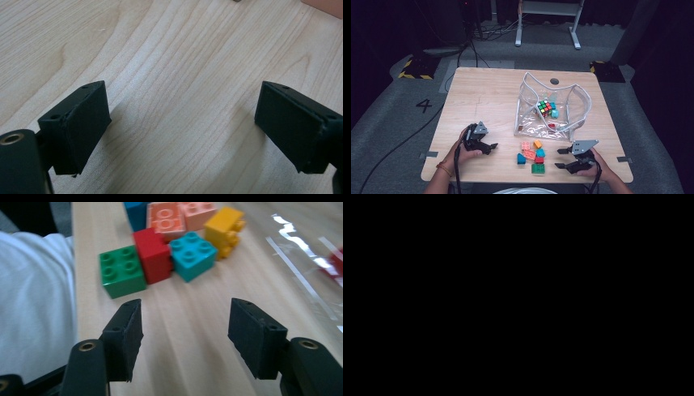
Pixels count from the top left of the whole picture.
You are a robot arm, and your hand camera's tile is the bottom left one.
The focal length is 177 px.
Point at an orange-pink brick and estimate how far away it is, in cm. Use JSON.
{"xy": [165, 220], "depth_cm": 16.2}
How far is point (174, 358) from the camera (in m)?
0.120
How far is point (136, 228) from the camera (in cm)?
18.1
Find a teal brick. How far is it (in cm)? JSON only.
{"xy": [192, 254], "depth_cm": 13.7}
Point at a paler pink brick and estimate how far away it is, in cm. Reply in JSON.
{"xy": [198, 211], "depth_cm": 17.0}
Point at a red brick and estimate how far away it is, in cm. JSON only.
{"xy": [152, 254], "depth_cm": 12.7}
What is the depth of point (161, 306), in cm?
14.1
